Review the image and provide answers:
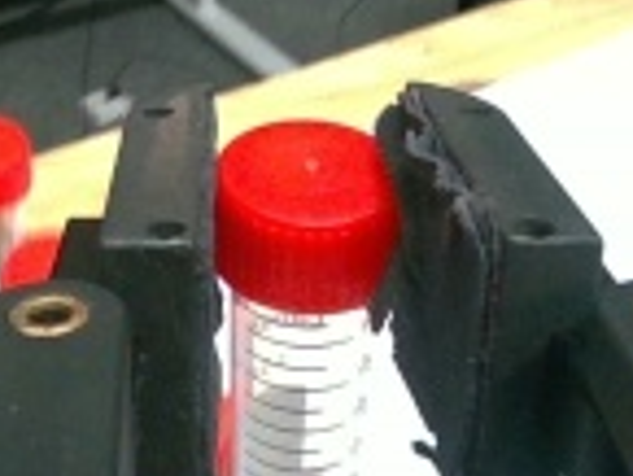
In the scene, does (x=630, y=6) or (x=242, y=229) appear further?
(x=630, y=6)

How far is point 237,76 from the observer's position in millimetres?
1744

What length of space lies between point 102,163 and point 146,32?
1.486 meters

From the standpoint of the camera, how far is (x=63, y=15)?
193.3 cm

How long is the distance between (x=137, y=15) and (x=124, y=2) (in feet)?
0.247

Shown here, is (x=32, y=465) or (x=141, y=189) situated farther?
(x=141, y=189)

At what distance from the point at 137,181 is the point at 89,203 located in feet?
1.194

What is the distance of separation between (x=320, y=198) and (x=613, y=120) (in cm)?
41.5

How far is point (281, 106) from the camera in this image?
512 mm

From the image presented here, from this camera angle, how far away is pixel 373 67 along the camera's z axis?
0.546 metres

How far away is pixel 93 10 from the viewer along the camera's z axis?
1947mm

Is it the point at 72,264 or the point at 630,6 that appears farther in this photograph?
the point at 630,6

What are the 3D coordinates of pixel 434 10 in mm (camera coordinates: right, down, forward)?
(243, -475, 1978)

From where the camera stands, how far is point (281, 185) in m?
0.088

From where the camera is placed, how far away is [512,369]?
0.261ft

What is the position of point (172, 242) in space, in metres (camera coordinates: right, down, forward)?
(-0.011, 0.000, 0.075)

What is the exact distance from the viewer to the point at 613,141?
1.498 ft

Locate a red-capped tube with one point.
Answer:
[299, 377]
